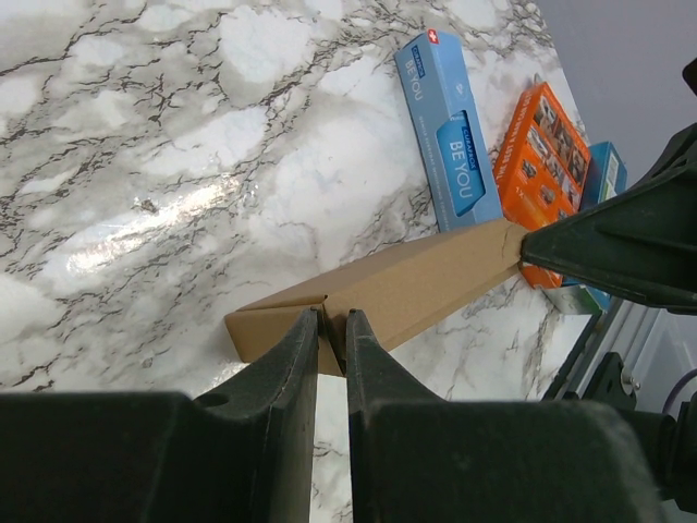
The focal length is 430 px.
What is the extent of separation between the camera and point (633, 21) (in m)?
0.456

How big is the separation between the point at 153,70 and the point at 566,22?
19.40 inches

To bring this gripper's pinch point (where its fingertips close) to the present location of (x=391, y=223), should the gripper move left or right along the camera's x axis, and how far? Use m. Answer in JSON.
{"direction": "right", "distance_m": 0.033}

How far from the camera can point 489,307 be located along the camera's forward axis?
0.340 metres

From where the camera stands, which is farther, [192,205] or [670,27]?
[670,27]

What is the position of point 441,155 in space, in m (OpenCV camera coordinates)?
(0.063, -0.078, 0.300)

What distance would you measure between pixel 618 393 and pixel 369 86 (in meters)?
0.402

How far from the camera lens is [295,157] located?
0.247 m

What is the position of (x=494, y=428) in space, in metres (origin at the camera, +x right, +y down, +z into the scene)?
(0.011, 0.012, 0.032)

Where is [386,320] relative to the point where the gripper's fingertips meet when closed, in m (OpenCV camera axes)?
(0.019, 0.001, 0.011)

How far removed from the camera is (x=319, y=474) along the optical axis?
9.00 inches

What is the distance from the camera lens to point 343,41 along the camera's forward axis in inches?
11.12

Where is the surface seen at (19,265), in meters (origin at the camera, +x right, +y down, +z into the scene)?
(-0.128, -0.001, 0.162)

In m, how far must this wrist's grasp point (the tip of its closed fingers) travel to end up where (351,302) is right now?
0.010

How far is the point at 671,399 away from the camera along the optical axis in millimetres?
538

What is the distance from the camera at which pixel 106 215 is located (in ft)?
0.599

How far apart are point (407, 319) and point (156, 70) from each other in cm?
16.8

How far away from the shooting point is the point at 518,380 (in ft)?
1.151

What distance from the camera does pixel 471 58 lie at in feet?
1.227

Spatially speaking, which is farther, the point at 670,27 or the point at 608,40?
the point at 608,40

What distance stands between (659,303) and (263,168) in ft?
0.700

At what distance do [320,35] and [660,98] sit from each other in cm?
41.9

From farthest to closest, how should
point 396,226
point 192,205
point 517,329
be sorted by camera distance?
point 517,329 → point 396,226 → point 192,205

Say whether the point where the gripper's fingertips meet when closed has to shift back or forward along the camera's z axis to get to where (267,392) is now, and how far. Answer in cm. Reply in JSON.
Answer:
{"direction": "back", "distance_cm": 7.0}

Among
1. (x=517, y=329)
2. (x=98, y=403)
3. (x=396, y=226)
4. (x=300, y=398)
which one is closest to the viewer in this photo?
(x=98, y=403)

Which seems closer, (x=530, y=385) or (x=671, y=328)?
(x=530, y=385)

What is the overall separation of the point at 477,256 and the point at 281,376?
0.443 feet
